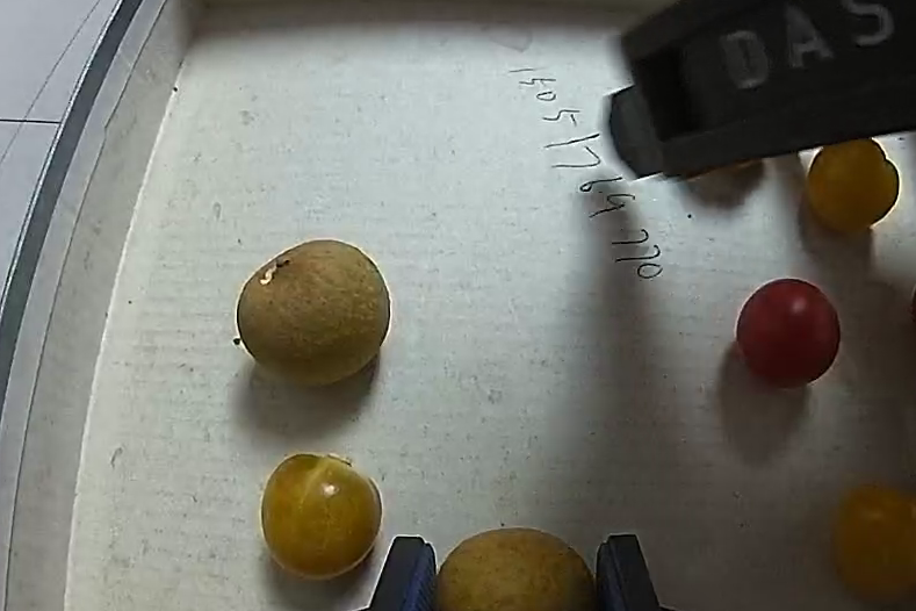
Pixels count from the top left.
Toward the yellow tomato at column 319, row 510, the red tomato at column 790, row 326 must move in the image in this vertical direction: down.
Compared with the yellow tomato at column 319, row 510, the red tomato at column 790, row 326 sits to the right in the photo.
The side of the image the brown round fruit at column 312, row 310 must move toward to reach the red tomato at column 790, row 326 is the right.
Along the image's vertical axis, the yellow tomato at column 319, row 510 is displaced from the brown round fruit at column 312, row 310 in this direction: down.
